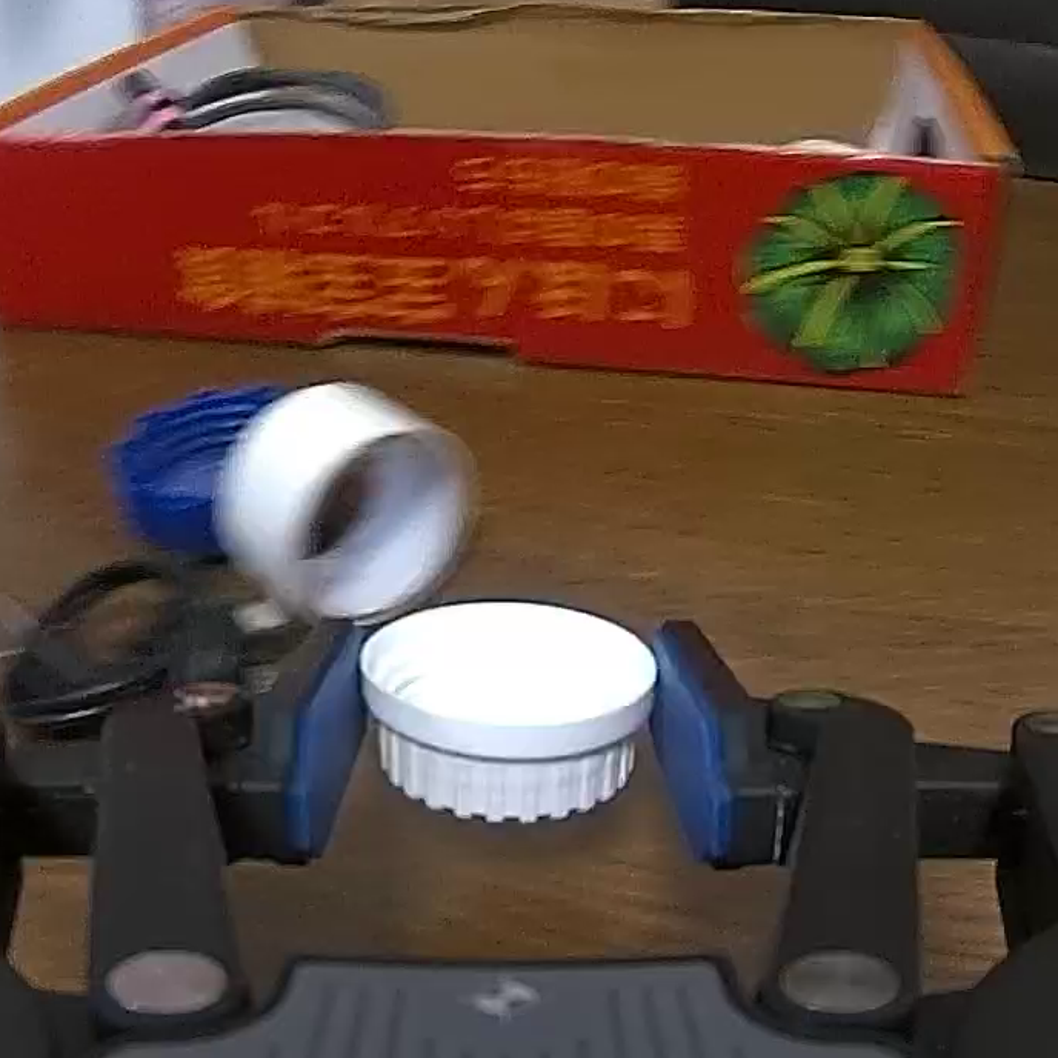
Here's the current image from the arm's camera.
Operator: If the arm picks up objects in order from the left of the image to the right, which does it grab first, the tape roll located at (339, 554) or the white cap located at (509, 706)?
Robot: The tape roll
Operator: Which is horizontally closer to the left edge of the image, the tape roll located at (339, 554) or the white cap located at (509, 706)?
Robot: The tape roll
